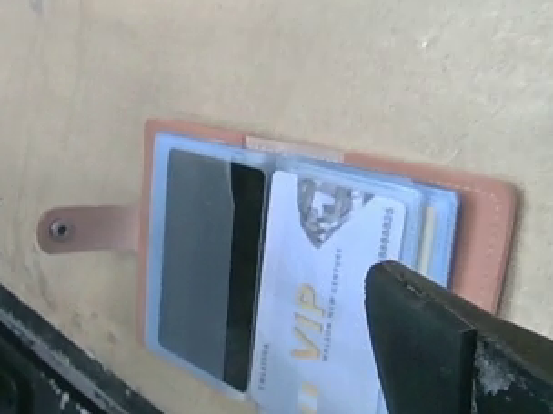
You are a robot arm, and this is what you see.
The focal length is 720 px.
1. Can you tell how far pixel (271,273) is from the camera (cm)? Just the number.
25.1
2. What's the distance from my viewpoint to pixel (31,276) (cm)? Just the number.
40.9
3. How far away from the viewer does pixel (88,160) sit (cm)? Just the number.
35.3
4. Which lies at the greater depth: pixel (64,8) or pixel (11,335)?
pixel (11,335)
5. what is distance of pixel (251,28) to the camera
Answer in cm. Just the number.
26.6
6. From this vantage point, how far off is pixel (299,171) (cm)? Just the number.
23.9
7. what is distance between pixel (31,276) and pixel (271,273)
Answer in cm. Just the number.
21.3
